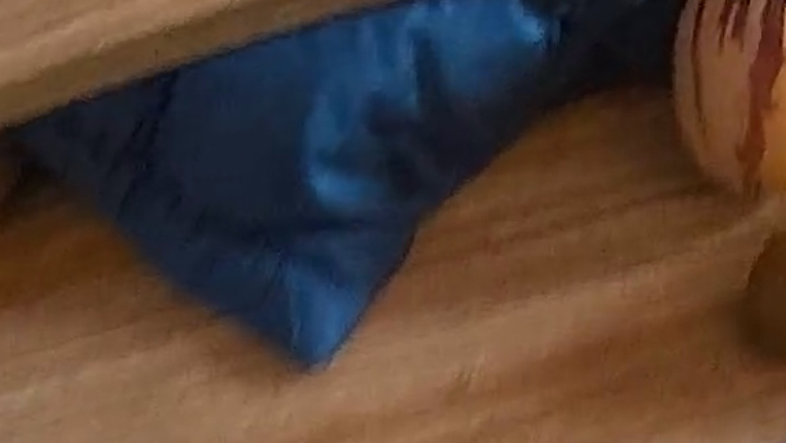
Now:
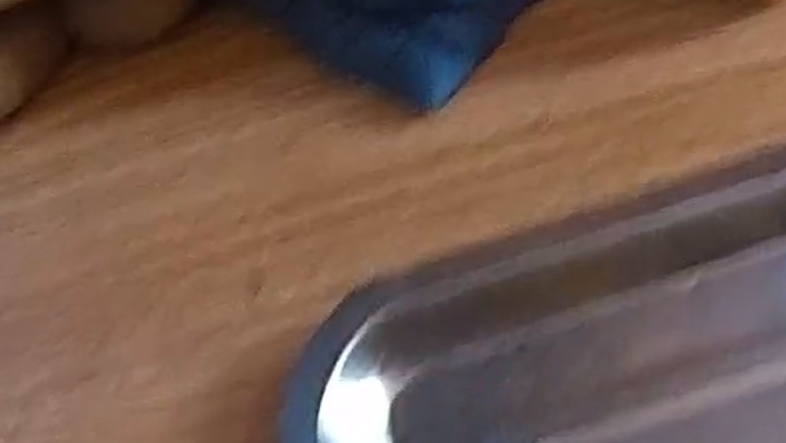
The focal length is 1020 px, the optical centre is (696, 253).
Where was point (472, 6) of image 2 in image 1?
[363, 221]
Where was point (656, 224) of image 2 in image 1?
out of view
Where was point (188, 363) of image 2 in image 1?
out of view
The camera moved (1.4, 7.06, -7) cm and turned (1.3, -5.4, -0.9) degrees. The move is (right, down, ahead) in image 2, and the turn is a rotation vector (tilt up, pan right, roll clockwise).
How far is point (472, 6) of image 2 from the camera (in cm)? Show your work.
In image 1: (363, 221)
Lens distortion: too large to triangulate
Depth ≈ 29.3 cm
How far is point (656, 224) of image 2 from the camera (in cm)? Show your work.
In image 1: out of view, so can't triangulate
Depth ≈ 25.2 cm
